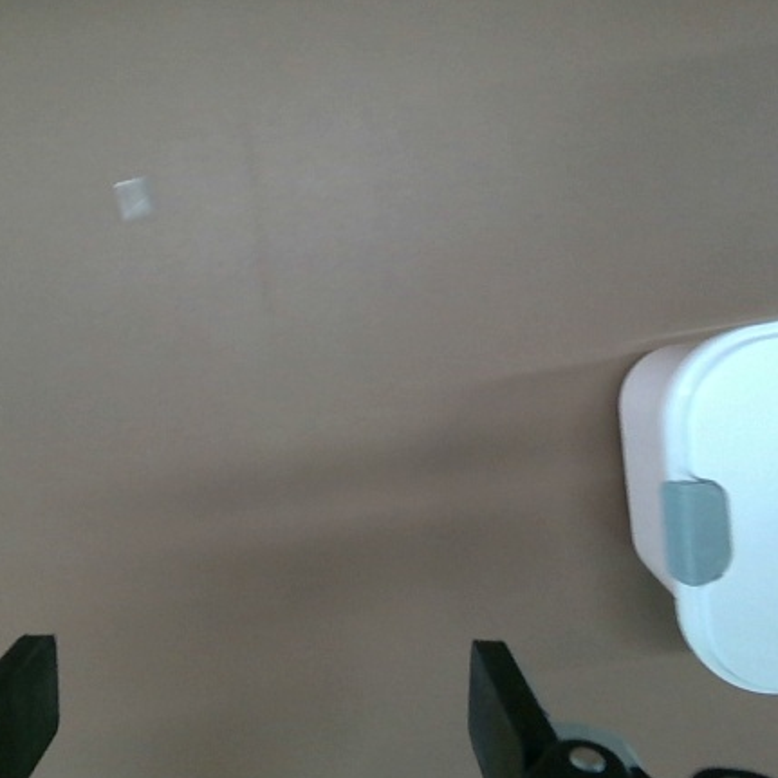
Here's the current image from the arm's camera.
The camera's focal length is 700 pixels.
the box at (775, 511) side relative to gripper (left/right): Right
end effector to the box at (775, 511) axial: 257 mm
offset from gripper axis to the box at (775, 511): Right by 293 mm and down by 34 mm
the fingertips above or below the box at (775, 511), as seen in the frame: Below
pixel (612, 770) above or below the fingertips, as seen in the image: Below
